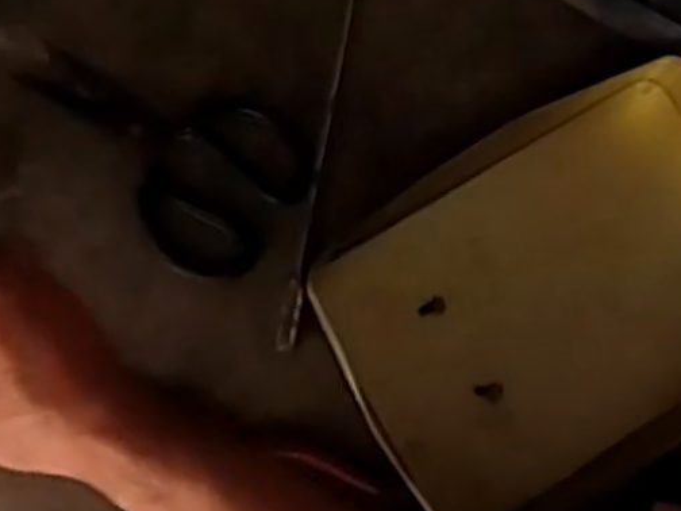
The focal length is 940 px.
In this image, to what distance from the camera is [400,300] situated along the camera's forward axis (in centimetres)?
66.8

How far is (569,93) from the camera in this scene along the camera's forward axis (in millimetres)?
681

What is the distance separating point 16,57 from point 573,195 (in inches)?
16.67

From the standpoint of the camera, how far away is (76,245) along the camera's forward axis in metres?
0.680

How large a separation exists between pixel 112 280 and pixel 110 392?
0.272 metres

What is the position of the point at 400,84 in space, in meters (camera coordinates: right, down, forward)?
(0.045, -0.128, 0.692)

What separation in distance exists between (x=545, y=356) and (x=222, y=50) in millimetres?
319

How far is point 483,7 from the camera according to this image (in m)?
0.692

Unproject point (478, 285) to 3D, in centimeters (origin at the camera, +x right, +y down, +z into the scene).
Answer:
(9.7, 1.9, 66.6)

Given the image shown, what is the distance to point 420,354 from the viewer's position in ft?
2.176

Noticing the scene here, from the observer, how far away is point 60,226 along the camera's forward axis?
0.679 metres

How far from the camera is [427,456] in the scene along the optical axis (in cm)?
65.5

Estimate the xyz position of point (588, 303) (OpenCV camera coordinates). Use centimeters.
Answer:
(17.5, 3.2, 67.1)

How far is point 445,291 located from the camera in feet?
2.184

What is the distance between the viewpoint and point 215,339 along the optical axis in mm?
666

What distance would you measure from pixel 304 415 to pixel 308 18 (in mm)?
285

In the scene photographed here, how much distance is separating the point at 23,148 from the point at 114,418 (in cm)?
33.3

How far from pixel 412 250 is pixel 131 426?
0.301 meters
